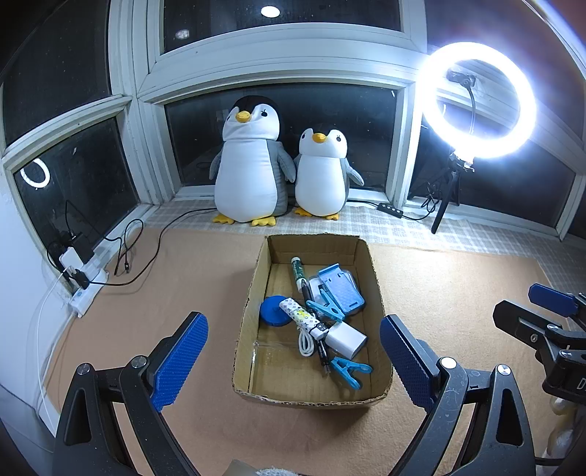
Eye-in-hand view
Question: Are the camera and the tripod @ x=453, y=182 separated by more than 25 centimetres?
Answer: Yes

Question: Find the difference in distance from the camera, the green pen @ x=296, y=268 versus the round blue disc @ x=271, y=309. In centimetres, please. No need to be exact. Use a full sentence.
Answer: Compared with the round blue disc @ x=271, y=309, the green pen @ x=296, y=268 is farther from the lens by 5 centimetres.

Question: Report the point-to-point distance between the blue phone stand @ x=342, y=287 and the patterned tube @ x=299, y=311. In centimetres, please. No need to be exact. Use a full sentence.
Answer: The actual distance between the blue phone stand @ x=342, y=287 and the patterned tube @ x=299, y=311 is close to 8 centimetres.

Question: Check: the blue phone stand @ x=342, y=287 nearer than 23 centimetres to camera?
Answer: No

